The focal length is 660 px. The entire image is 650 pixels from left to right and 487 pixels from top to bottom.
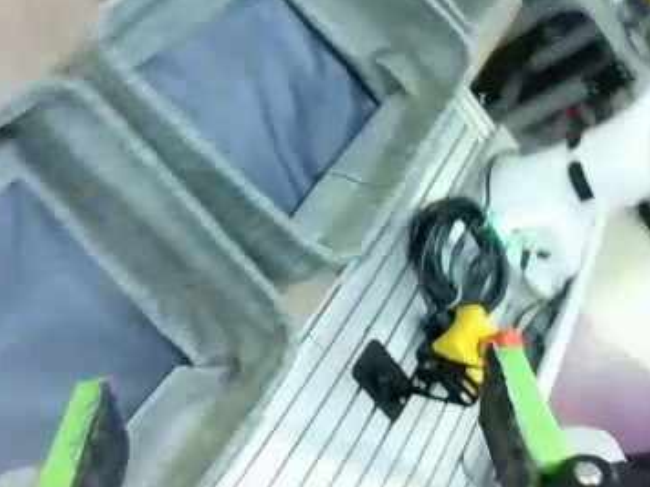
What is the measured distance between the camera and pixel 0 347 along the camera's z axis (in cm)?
35.1

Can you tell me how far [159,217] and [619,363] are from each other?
30.85 inches

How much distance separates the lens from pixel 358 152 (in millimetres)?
560

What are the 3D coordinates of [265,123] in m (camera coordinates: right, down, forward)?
(-0.048, -0.097, 0.528)

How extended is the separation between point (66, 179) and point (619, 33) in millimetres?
1682

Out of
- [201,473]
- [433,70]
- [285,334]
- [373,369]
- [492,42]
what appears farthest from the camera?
[492,42]

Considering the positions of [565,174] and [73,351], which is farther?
[565,174]

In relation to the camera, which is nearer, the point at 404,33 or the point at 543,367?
the point at 404,33

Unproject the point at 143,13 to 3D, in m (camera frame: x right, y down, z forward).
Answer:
(-0.129, -0.164, 0.441)

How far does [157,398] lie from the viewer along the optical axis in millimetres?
405

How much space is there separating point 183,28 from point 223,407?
0.957 ft

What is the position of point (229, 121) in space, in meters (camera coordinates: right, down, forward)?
(-0.074, -0.095, 0.505)

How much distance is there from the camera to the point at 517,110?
2.04 metres

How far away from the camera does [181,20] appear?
19.40 inches

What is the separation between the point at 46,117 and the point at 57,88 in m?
0.02

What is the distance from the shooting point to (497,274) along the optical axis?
87.8 centimetres

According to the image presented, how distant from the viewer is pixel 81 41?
440 millimetres

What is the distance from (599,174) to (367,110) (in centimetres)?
37.7

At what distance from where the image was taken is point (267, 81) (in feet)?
1.78

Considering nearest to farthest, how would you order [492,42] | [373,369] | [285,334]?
[285,334]
[373,369]
[492,42]

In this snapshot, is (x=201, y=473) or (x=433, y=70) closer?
(x=201, y=473)

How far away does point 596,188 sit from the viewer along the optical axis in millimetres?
823

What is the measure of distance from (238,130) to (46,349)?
0.750 ft
